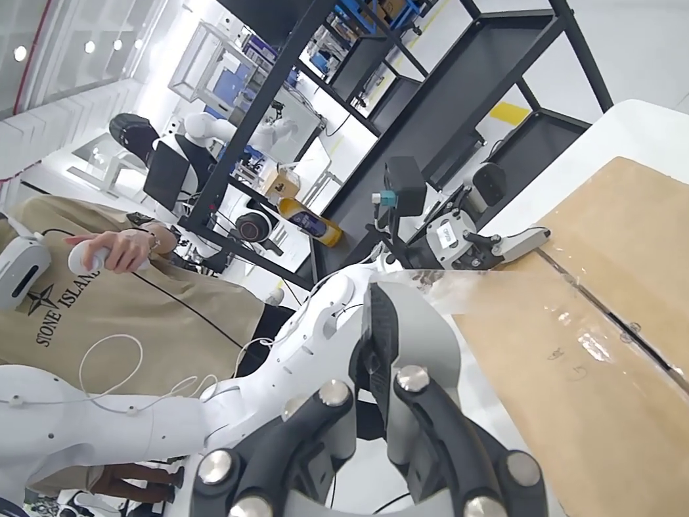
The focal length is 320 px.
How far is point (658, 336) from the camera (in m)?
0.229
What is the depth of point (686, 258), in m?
0.235
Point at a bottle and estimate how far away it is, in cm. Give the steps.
Pixel: (315, 226)
Endpoints: (279, 203), (339, 240)
Apparent size = √((339 − 279)² + (240 − 203)²) = 70 px
Real size ≈ 17.9 cm
Distance = focal length × real size / apparent size = 320 × 17.9 / 70 = 81.8 cm
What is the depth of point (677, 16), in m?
1.200
